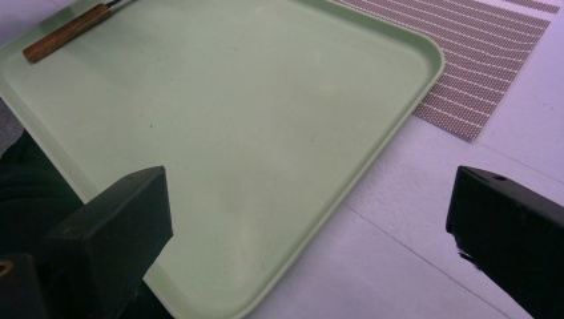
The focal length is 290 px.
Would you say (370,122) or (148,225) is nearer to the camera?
(148,225)

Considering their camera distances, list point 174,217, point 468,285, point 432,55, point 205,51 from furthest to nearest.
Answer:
point 205,51 > point 432,55 > point 174,217 > point 468,285

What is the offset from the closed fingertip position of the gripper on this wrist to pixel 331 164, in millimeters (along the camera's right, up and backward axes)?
(26, 3, -87)

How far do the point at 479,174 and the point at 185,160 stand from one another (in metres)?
0.19

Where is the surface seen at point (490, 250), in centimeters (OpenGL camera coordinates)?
(5.6, -2.5, -7.7)

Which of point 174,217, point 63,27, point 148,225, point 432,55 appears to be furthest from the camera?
point 63,27

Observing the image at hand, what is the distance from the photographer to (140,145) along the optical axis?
0.23m

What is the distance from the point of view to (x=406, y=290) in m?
0.16

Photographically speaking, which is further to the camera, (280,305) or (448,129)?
(448,129)

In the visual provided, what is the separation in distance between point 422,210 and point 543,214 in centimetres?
12.3

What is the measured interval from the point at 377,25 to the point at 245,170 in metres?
0.17

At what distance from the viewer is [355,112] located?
0.22 m

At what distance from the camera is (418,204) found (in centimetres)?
18.2

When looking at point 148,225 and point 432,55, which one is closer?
point 148,225

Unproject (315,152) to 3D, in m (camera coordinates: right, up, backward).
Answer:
(0.024, 0.005, -0.206)

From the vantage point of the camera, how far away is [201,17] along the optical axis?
0.30 metres

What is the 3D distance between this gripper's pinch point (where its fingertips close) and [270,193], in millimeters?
85

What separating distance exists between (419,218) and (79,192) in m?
0.23

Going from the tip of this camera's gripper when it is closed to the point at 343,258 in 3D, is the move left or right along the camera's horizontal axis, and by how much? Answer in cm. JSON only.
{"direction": "right", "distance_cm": 2.8}

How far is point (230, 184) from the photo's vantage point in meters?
0.20

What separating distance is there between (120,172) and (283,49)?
0.17 metres

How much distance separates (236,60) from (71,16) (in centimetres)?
22.4

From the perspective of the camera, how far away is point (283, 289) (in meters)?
0.17

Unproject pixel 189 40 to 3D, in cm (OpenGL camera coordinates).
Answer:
(-9.2, 11.9, -28.8)

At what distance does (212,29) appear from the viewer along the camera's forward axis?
29.2 cm

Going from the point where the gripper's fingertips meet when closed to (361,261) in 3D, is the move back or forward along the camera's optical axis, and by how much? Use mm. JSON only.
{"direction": "forward", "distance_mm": 57}

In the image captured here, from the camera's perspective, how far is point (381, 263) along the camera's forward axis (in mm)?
167
